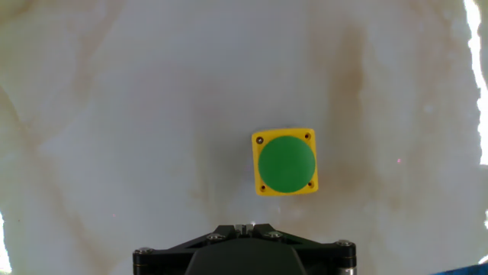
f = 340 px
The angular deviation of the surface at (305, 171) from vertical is 89°.
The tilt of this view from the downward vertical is 4°.
